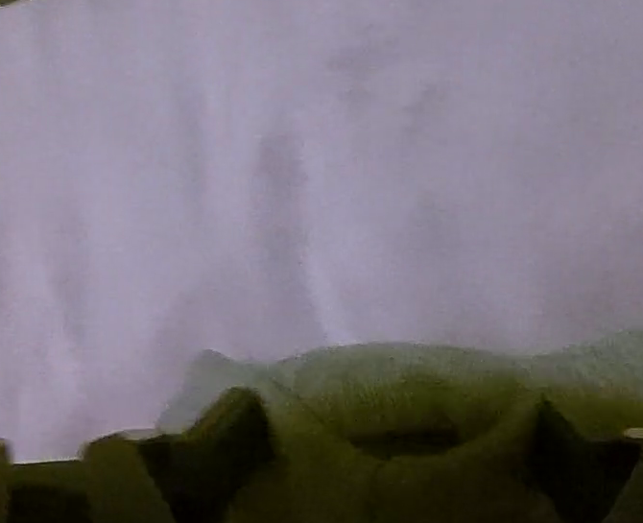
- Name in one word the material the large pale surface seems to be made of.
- Fabric
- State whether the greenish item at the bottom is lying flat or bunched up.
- It is bunched up.
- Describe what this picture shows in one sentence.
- A pale lavender cloth with soft wrinkles fills most of the view, with a bunched greenish fabric item and dark gripper-like shapes along the bottom edge.
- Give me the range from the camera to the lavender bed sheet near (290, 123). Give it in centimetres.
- roughly 31.5 cm
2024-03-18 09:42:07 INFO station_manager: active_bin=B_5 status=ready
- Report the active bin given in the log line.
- The active bin is B_5.
